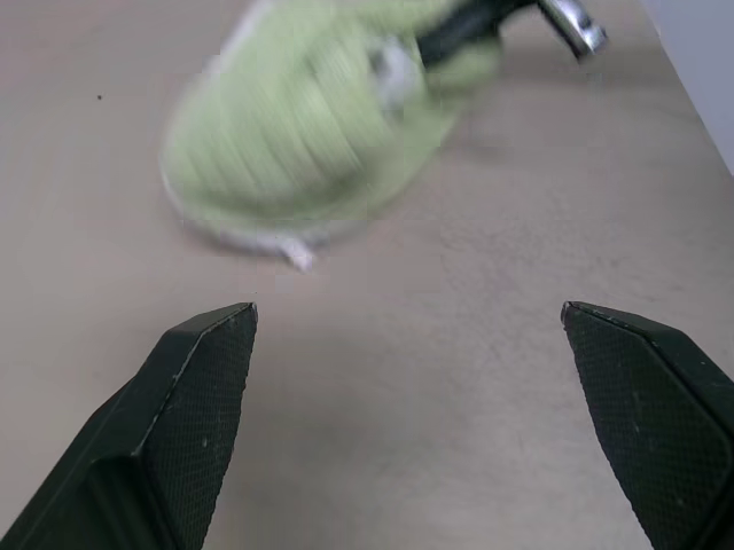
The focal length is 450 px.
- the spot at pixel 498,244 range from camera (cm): 23.1
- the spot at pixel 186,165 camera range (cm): 20.3
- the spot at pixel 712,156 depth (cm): 27.8
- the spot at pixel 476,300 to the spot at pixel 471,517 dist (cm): 9.2
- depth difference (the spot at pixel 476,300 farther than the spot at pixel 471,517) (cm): 5.6
